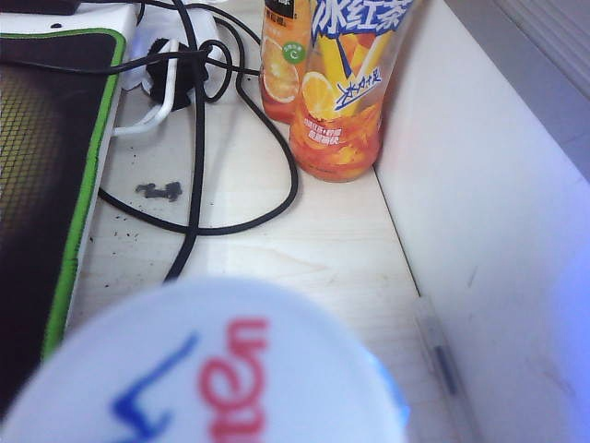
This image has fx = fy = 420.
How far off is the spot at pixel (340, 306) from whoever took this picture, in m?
0.241 meters
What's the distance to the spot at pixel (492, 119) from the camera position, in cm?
18.0 centimeters
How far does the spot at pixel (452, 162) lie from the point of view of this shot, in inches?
8.4 inches
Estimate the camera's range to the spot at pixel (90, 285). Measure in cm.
23.7 centimeters
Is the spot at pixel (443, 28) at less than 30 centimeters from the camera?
Yes
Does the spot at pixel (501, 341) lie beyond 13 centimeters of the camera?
Yes
